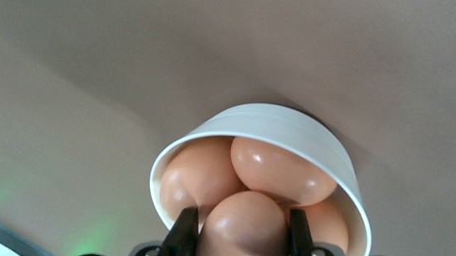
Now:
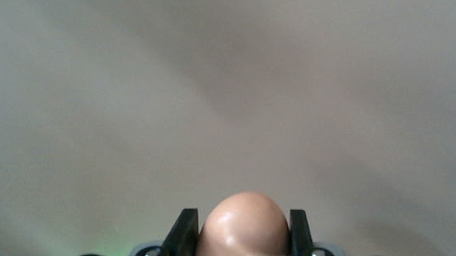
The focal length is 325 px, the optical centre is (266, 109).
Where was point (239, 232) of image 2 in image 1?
moved
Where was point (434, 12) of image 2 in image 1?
out of view
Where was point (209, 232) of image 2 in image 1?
moved
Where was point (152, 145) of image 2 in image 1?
out of view
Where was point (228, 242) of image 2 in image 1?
moved
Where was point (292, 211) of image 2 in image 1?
on the gripper
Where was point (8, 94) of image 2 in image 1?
out of view
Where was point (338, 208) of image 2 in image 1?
out of view
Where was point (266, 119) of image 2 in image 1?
out of view
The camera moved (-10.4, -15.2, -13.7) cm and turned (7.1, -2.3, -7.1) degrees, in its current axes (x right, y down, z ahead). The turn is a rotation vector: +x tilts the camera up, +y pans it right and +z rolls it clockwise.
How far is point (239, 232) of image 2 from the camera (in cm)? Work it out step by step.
In image 1: it moved, so can't triangulate
Estimated depth ≈ 14.1 cm
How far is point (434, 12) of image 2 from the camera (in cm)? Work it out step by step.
In image 1: out of view, so can't triangulate
Estimated depth ≈ 20.9 cm
